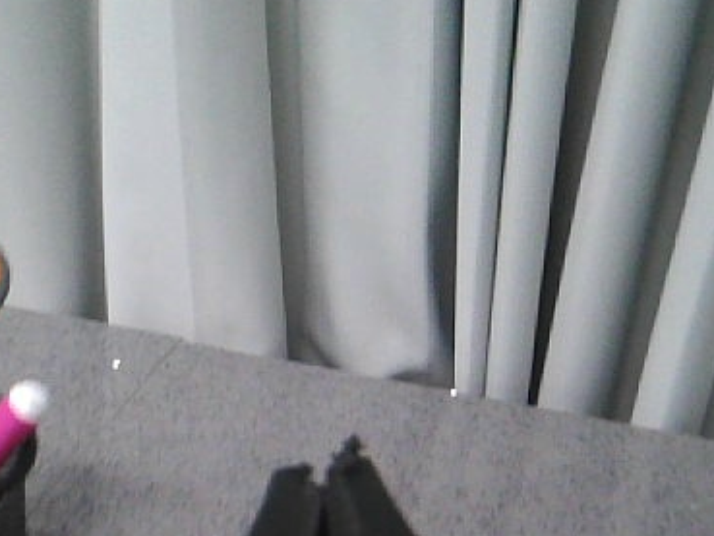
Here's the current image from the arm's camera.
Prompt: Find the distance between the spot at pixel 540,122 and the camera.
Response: 22.4 in

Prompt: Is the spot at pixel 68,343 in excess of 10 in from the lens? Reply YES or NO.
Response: YES

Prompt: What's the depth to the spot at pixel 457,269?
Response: 24.2 in

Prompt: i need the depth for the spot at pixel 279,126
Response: 24.0 in

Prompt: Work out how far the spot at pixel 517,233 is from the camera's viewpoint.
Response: 23.4 in

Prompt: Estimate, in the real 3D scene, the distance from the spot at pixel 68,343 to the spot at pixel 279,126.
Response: 7.8 in

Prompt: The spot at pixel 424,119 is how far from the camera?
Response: 23.3 in

